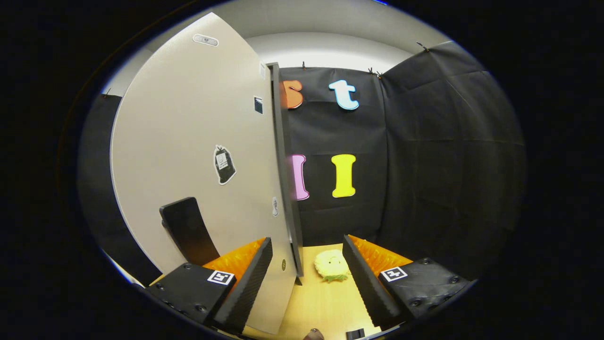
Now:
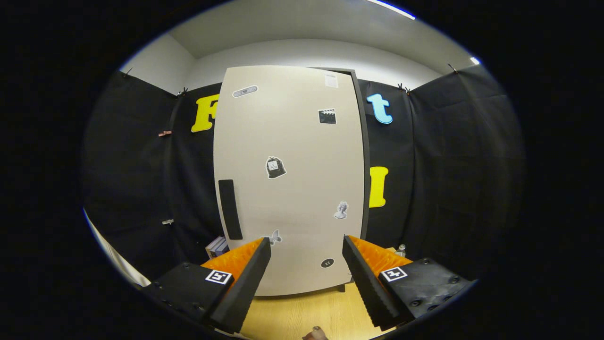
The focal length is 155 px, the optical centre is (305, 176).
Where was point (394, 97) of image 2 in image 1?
[363, 81]
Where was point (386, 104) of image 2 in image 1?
[351, 89]
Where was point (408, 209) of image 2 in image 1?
[384, 198]
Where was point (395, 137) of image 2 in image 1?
[364, 122]
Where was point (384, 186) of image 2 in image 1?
[352, 174]
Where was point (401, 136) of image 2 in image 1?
[371, 121]
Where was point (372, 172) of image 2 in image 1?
[335, 161]
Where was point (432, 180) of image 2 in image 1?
[407, 167]
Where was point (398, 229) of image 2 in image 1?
[376, 220]
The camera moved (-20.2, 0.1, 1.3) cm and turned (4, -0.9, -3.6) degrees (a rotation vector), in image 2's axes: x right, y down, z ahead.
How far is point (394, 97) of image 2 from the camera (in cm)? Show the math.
Same point in image 1: (363, 81)
Lens distortion: too large to triangulate
Estimated depth: about 86.3 cm
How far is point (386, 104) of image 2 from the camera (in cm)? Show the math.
Same point in image 1: (351, 89)
Lens distortion: too large to triangulate
Estimated depth: about 85.2 cm
